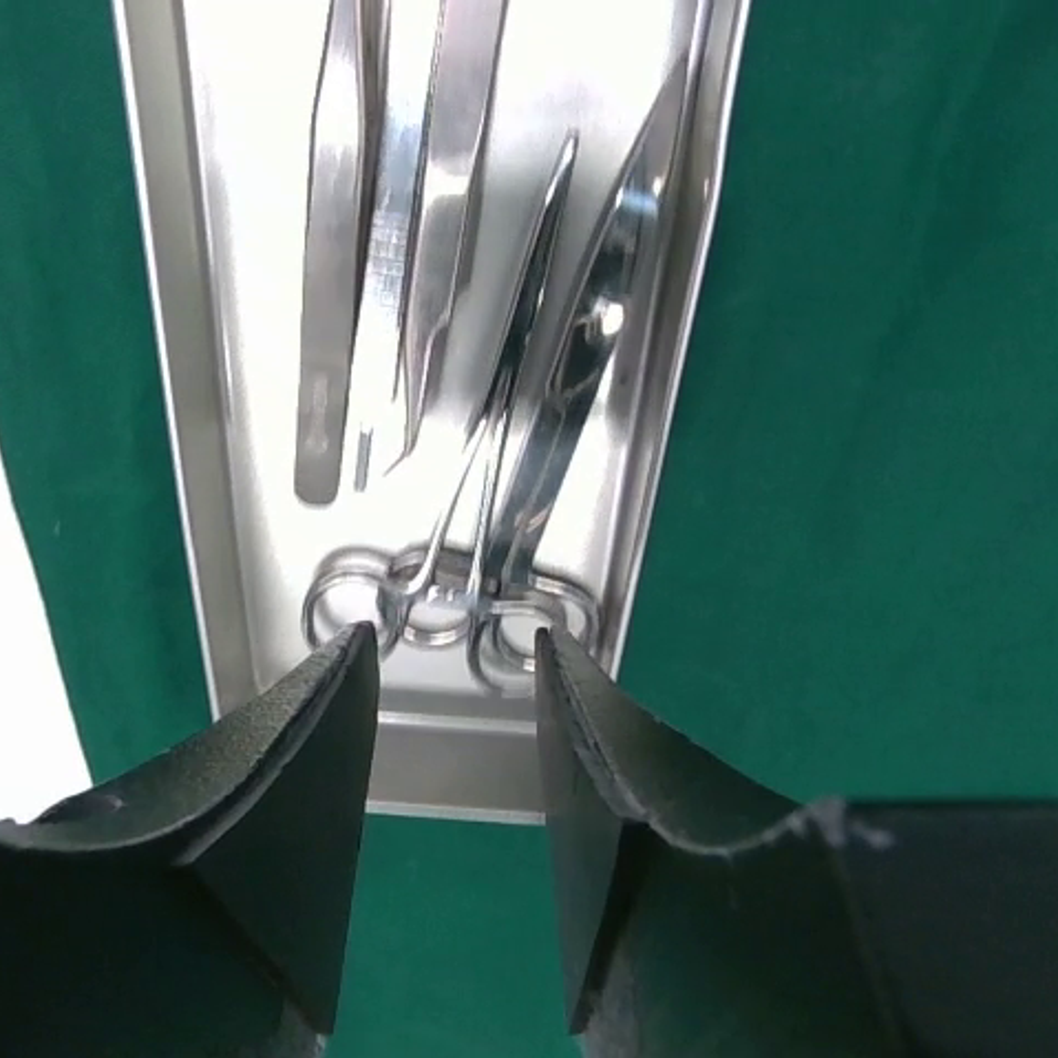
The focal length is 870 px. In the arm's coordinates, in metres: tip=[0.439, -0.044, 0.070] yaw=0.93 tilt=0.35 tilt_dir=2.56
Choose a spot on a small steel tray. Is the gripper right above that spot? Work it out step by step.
Small steel tray: pixel (219, 76)
Going straight down, the gripper lands at: (473, 500)
Offset right in the picture ≈ -0.043 m
Offset up in the picture ≈ 0.085 m
Picture right, in the arm's axes = (cos(yaw), sin(yaw)) = (cos(0.93), sin(0.93)) = (0.598, 0.802)
Picture up, in the arm's axes = (-sin(yaw), cos(yaw)) = (-0.802, 0.598)
Move = offset right × picture right + offset up × picture up = -0.043 × (0.598, 0.802) + 0.085 × (-0.802, 0.598) = (-0.094, 0.016) m
Goal = tip + move = (0.439, -0.044) + (-0.094, 0.016) = (0.345, -0.028) m
Distance to move = √((-0.094)² + 0.016²) = 0.095 m
Lined up (within 0.02 m)? 0.095 ≥ 0.02, so no
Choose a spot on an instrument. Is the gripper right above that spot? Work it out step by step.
Instrument: pixel (352, 65)
Going straight down, the gripper lands at: (473, 500)
Offset right in the picture ≈ -0.020 m
Offset up in the picture ≈ 0.086 m
Picture right, in the arm's axes = (cos(yaw), sin(yaw)) = (cos(0.93), sin(0.93)) = (0.598, 0.802)
Picture up, in the arm's axes = (-sin(yaw), cos(yaw)) = (-0.802, 0.598)
Move = offset right × picture right + offset up × picture up = -0.020 × (0.598, 0.802) + 0.086 × (-0.802, 0.598) = (-0.081, 0.035) m
Goal = tip + move = (0.439, -0.044) + (-0.081, 0.035) = (0.358, -0.009) m
Distance to move = √((-0.081)² + 0.035²) = 0.088 m
Lined up (within 0.02 m)? 0.088 ≥ 0.02, so no
